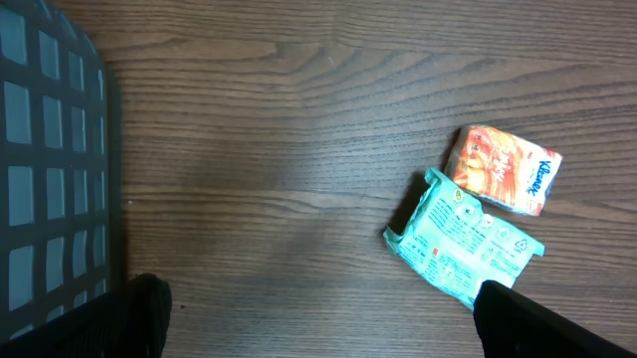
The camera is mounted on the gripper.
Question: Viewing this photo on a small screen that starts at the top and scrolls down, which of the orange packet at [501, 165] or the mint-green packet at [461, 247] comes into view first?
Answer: The orange packet

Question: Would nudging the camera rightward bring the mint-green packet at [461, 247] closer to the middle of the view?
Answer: Yes

